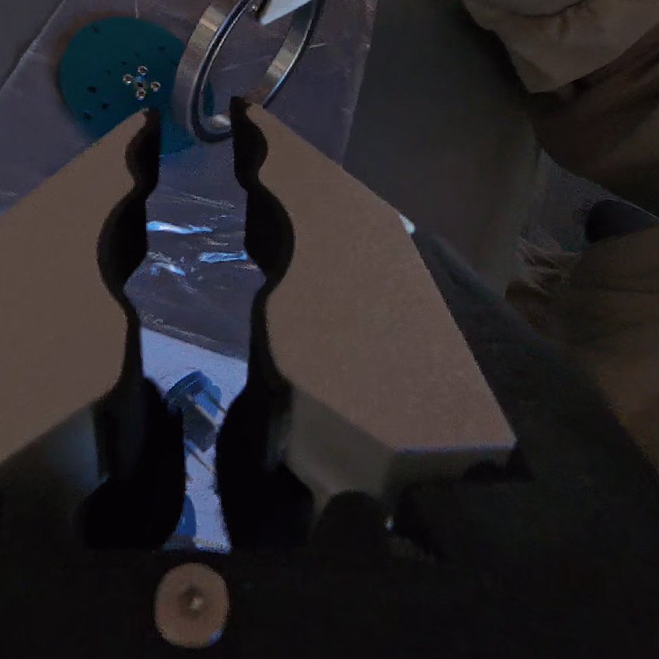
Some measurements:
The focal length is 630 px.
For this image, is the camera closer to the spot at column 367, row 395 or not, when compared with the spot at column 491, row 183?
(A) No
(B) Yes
B
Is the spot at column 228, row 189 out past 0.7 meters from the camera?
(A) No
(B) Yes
A
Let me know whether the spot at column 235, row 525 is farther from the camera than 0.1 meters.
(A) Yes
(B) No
A
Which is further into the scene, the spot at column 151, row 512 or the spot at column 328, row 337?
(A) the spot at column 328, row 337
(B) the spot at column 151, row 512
B
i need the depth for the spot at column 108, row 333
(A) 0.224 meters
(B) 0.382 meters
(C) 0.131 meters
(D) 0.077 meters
D
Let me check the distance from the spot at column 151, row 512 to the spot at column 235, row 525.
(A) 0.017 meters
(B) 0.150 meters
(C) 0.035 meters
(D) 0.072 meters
C
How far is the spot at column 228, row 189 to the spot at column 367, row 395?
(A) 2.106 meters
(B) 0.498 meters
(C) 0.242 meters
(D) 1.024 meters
C
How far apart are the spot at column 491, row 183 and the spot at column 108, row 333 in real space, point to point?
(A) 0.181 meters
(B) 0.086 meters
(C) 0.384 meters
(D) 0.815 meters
C
